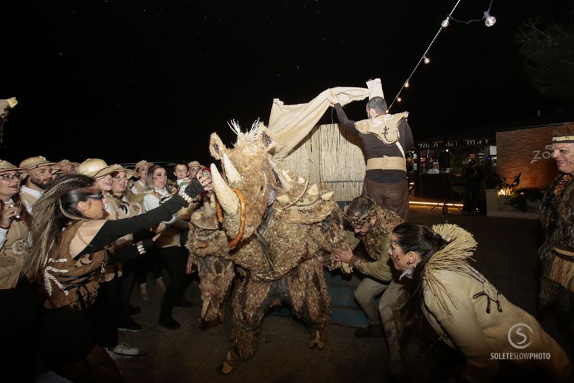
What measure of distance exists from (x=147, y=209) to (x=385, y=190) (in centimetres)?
314

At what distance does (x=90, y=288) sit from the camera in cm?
218

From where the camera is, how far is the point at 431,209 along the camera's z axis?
431 inches

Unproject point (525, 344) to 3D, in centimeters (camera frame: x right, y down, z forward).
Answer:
(144, 93, 171)

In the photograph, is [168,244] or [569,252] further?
[168,244]

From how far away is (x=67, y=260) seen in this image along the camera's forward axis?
1.93 m

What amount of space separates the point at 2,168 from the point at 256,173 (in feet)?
8.37

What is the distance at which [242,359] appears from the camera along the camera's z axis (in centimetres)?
300

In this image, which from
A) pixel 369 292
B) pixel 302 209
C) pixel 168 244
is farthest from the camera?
pixel 168 244

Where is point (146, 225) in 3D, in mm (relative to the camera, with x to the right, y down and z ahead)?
(-1072, 257, 2141)

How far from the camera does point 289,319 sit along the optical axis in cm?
387

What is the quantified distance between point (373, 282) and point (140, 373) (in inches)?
108

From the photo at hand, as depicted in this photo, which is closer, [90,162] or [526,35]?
[90,162]

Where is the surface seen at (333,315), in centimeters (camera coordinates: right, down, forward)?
(60, 160, 365)

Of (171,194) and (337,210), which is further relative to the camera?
(171,194)

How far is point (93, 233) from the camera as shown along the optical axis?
6.48 ft

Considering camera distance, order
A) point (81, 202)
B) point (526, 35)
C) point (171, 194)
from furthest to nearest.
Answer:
point (526, 35)
point (171, 194)
point (81, 202)

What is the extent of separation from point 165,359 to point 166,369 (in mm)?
203

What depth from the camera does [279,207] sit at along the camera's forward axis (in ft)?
8.43

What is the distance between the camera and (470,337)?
162cm

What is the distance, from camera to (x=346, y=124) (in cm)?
342

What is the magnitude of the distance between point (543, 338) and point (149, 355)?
374cm

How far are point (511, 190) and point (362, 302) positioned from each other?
903 cm
